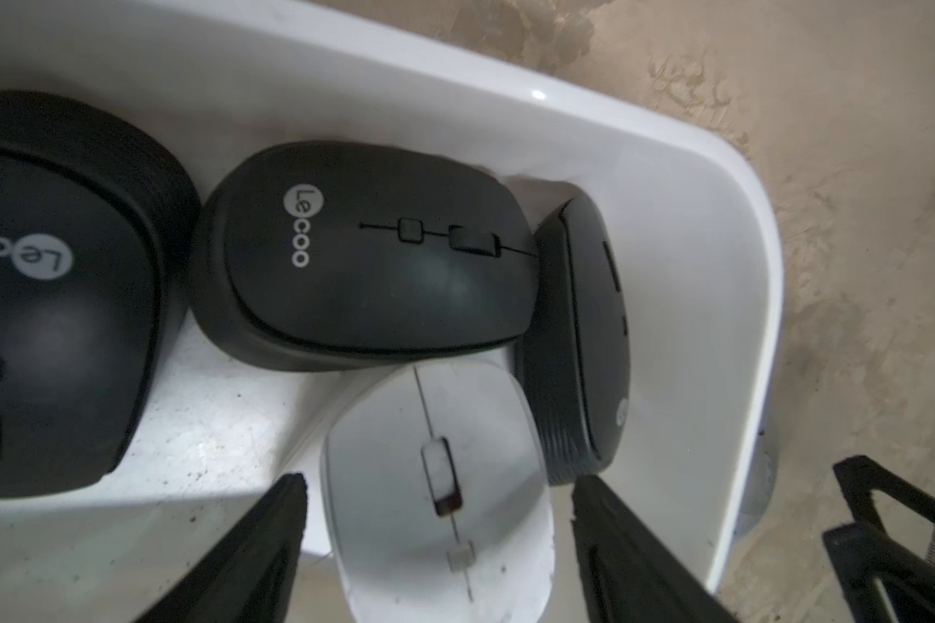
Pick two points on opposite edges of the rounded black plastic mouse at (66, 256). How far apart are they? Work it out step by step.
Physical span ≈ 8.9 cm
Opposite edges: (66, 98), (66, 489)
Apparent span = 489 - 98 = 391 px
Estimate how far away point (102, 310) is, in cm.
8.0
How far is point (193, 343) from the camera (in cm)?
11.4
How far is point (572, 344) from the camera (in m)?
0.11
